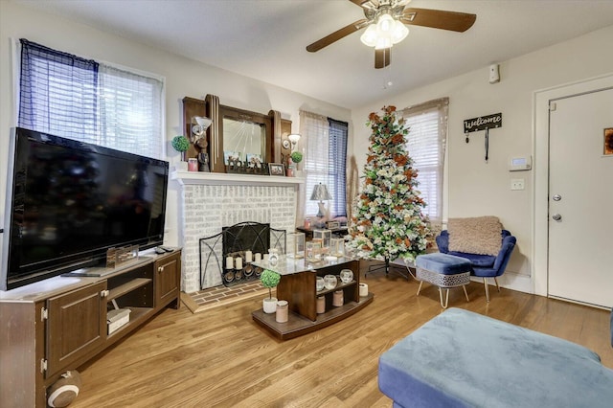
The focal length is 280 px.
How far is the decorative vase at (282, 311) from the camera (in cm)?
231.2
